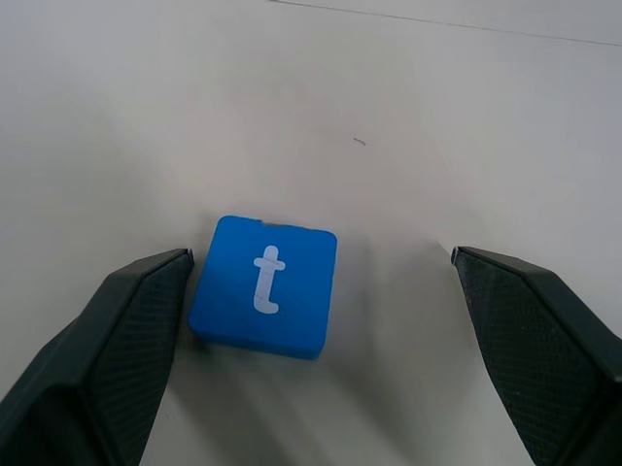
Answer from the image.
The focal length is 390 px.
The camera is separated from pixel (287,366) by 9.1 cm.
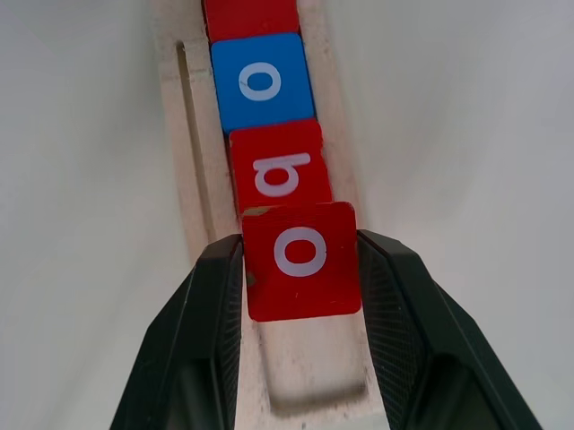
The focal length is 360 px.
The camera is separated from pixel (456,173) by 13.4 cm.
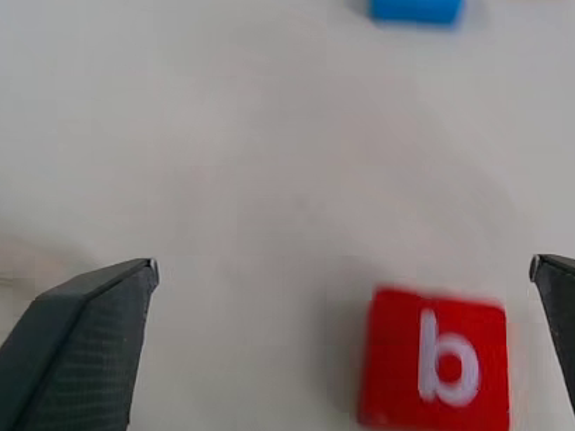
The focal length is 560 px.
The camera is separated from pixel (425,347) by 11.9 cm.
